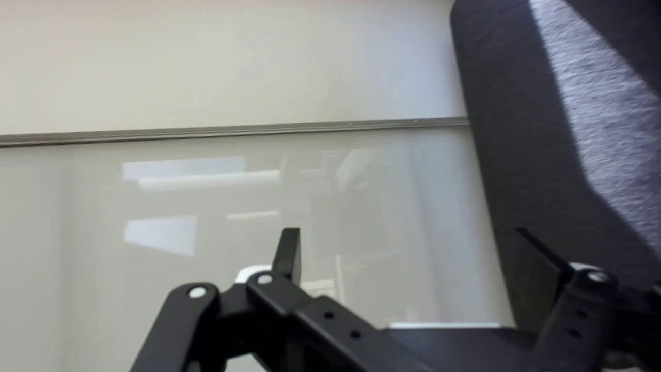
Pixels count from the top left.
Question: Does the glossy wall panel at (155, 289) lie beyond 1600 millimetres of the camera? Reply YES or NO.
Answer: NO.

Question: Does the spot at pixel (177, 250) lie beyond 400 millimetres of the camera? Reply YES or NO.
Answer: YES.

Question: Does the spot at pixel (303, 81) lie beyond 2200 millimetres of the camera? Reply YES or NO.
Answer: NO.

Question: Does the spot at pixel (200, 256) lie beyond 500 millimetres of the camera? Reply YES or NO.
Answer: YES.

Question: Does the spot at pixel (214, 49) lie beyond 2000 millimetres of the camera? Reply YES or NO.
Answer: NO.

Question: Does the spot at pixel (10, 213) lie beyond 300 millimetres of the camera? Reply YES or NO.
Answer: YES.

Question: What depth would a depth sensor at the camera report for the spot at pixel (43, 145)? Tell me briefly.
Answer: Estimated at 816 millimetres.

